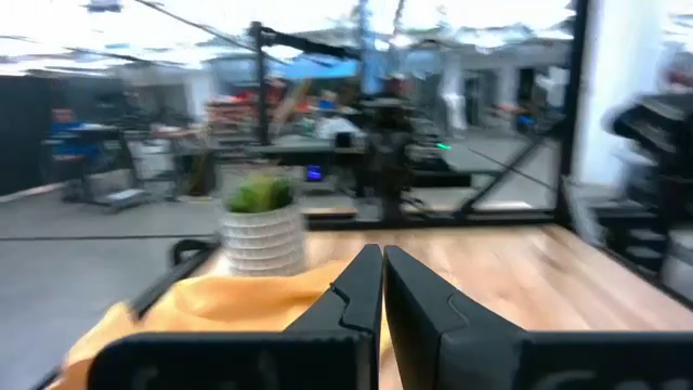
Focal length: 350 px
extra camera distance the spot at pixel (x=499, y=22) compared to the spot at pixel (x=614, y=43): 0.97 m
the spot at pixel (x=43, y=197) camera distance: 3.85 m
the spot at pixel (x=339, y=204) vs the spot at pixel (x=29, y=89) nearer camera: the spot at pixel (x=339, y=204)
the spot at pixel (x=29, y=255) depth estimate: 2.59 m
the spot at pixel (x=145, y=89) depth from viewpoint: 4.04 m
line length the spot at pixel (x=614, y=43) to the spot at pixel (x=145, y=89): 4.65 m
